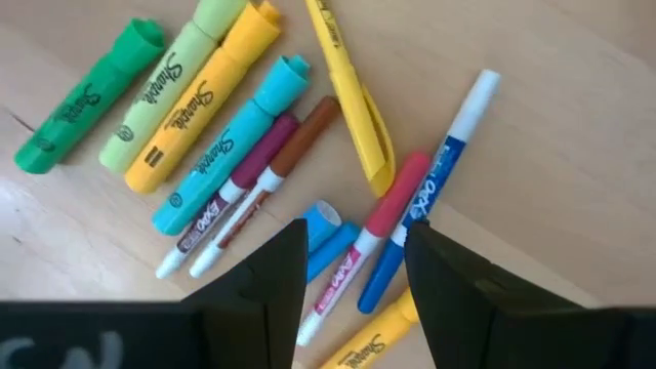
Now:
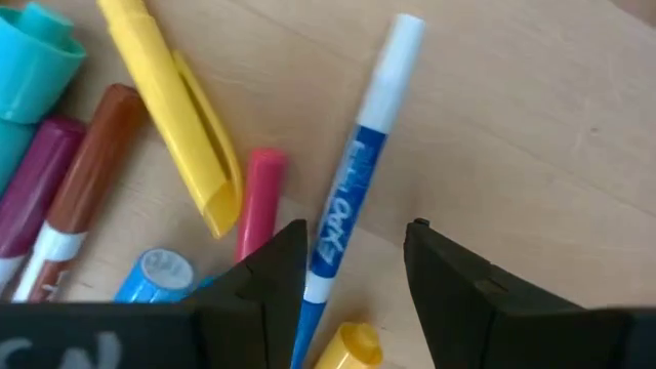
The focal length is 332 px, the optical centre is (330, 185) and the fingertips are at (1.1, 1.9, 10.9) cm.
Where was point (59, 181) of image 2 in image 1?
[280, 148]
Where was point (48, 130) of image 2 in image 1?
[282, 121]
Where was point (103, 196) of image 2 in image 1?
[298, 161]
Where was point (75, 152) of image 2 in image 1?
[292, 134]
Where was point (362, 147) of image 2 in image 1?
[448, 149]
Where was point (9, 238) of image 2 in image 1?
[248, 174]
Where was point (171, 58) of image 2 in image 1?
[361, 89]
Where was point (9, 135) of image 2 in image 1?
[263, 120]
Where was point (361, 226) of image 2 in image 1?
[441, 200]
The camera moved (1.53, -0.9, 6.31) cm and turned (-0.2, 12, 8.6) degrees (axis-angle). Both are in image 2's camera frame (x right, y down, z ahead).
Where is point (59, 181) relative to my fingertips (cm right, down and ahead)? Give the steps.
Match in image 1: (280, 148)
Lens distortion: small
With the camera's turn undone = (280, 148) rotated by (0.2, -12, -8.6) degrees = (200, 158)
Shift in x = 200 − 59 = 141 px
Pixels from centre = 200 − 330 = -130 px
Depth = (focal length × move right − pixels from centre × move ahead) ÷ shift = (332 × 1.53 − (-130) × 6.31) ÷ 141 = (507.96 − (-820.3)) ÷ 141 = 1328.26 ÷ 141 = 9.4 cm
Right of the camera = (x − centre x) × depth ÷ focal length = (59 − 330) × 9.4 ÷ 332 = -7.7 cm
Down from the camera = (y − centre y) × depth ÷ focal length = (181 − 185) × 9.4 ÷ 332 = -0.1 cm
Offset = (right, down, depth) − fingertips = (-7.7, -0.1, 9.4) − (1.1, 1.9, 10.9) = (-8.8, -2.0, -1.5) cm
Between the fingers? no
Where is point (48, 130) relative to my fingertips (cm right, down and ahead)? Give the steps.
Match in image 1: (282, 121)
Lens distortion: small
With the camera's turn undone = (282, 121) rotated by (0.2, -12, -8.6) degrees = (198, 130)
Shift in x = 198 − 48 = 150 px
Pixels from centre = 198 − 330 = -132 px
Depth = (focal length × move right − pixels from centre × move ahead) ÷ shift = (332 × 1.53 − (-132) × 6.31) ÷ 150 = (507.96 − (-832.92)) ÷ 150 = 1340.88 ÷ 150 = 8.9 cm
Right of the camera = (x − centre x) × depth ÷ focal length = (48 − 330) × 8.9 ÷ 332 = -7.6 cm
Down from the camera = (y − centre y) × depth ÷ focal length = (130 − 185) × 8.9 ÷ 332 = -1.5 cm
Offset = (right, down, depth) − fingertips = (-7.6, -1.5, 8.9) − (1.1, 1.9, 10.9) = (-8.7, -3.4, -2.0) cm
Between the fingers? no
